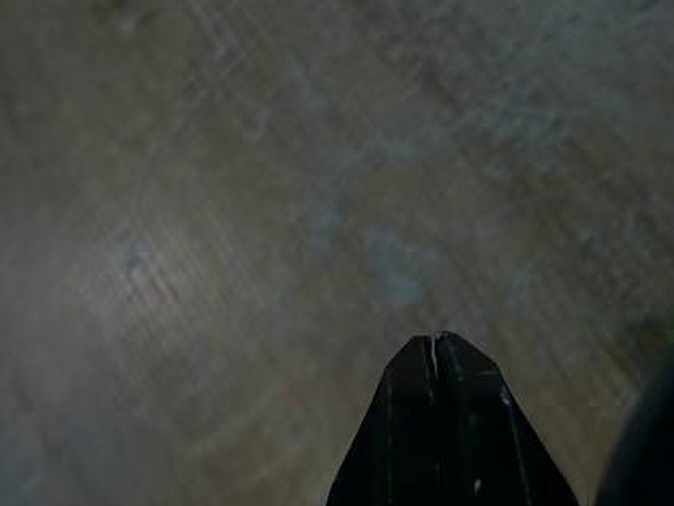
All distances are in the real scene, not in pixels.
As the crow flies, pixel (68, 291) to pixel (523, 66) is 0.15 metres.
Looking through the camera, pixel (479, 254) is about 0.16 metres away.
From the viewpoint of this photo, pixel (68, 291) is 0.21 metres away.
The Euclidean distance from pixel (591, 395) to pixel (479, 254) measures 0.04 metres.
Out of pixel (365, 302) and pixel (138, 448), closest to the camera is pixel (365, 302).
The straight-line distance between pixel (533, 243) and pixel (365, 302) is 0.05 metres.
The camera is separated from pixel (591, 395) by 0.14 metres.
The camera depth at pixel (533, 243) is 0.15 metres.
